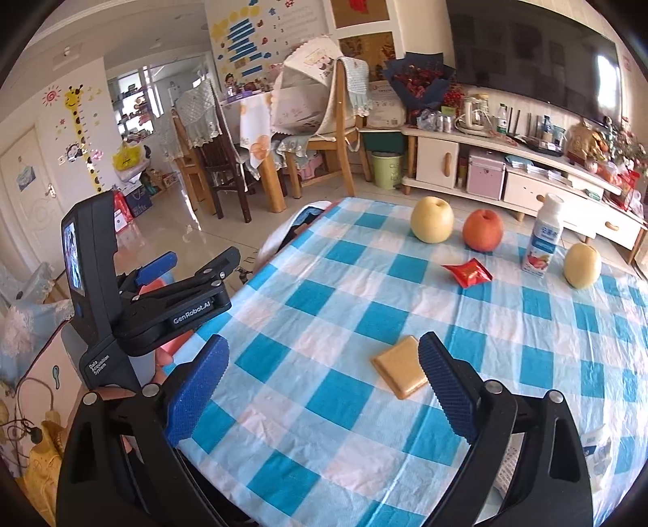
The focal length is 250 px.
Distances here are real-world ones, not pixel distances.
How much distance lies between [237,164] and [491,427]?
153.0 cm

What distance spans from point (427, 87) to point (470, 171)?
528 millimetres

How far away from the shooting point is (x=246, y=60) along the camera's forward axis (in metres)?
1.698

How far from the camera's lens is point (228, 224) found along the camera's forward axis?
1601 millimetres

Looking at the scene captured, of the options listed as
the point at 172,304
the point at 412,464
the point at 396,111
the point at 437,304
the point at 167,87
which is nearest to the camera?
the point at 172,304

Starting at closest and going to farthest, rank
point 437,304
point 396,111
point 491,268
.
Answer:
point 437,304 → point 491,268 → point 396,111

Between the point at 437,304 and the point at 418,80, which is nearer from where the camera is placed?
the point at 437,304

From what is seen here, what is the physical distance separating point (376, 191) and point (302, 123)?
66.6 cm

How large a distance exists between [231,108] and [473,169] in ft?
4.576

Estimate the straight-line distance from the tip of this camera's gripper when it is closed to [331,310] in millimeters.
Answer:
206

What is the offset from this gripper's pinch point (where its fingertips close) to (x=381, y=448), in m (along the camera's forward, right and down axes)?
(0.061, 0.053, 0.136)

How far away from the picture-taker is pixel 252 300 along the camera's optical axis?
368 millimetres

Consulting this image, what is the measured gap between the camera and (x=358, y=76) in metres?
1.102

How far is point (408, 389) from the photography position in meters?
0.227

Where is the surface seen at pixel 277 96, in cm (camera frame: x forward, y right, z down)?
(111.2, -26.5, -93.8)

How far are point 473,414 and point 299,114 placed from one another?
5.222 feet

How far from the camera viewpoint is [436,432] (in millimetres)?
190

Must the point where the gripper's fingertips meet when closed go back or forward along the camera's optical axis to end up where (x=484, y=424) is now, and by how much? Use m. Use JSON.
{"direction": "back", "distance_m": 0.076}

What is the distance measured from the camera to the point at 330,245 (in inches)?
17.68

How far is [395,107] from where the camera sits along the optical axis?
50.87 inches

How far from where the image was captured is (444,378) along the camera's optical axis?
0.273ft

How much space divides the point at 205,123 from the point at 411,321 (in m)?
1.346

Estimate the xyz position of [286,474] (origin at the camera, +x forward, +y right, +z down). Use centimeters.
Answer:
(17.9, -3.8, 20.0)

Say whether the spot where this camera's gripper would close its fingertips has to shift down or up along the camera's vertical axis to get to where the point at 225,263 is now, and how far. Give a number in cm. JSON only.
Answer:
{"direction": "up", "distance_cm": 4.0}

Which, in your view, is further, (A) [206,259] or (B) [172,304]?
(A) [206,259]

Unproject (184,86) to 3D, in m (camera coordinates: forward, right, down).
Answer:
(3.506, -2.911, -3.748)

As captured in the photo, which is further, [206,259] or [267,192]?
[267,192]
